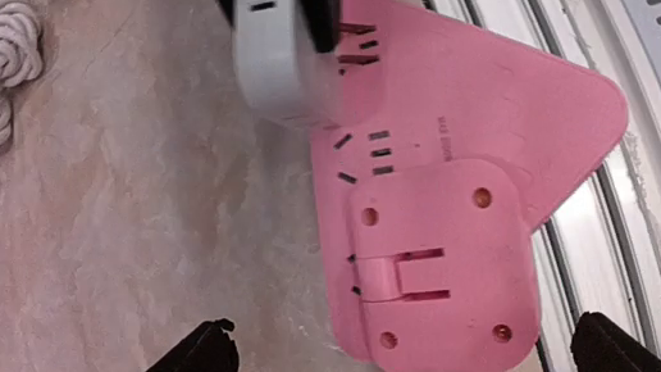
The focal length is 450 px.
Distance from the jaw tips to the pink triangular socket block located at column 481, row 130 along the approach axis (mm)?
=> Close to 66 mm.
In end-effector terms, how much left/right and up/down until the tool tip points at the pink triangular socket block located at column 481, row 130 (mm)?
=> That's 26 mm to the right and 21 mm up.
